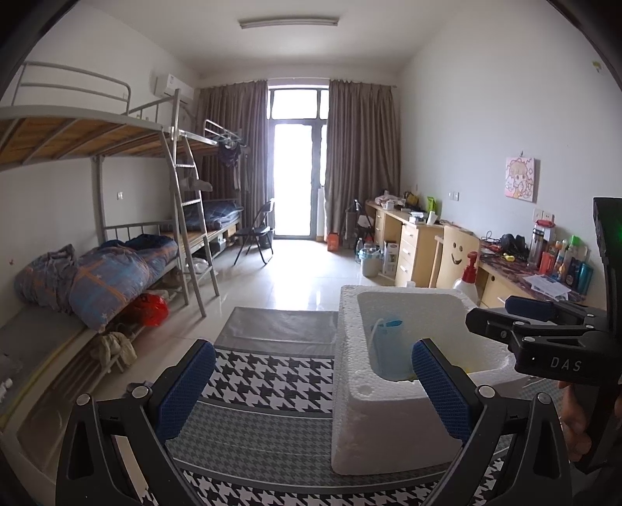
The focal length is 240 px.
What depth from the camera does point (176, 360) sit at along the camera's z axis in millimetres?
1269

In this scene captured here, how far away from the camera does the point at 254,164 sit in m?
3.323

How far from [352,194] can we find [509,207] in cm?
255.8

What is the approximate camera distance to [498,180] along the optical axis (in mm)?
1305

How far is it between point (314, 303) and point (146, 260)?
1389 millimetres

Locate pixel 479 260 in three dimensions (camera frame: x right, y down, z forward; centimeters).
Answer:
(80.8, -5.2, 95.7)

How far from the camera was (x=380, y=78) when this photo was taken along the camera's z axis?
284.3cm

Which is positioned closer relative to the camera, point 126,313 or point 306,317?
point 306,317

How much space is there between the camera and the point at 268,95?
2981 mm

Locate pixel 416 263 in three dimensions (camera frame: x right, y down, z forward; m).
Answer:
(0.835, -0.067, 1.817)

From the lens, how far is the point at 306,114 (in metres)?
3.261

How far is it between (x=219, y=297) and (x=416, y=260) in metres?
1.734

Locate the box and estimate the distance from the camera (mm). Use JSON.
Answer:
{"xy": [349, 350], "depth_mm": 182}

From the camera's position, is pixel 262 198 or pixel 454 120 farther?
pixel 262 198

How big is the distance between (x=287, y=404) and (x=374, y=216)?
10.270 feet

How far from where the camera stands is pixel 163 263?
56.26 inches

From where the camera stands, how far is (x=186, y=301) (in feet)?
6.189

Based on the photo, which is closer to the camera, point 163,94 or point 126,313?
point 126,313
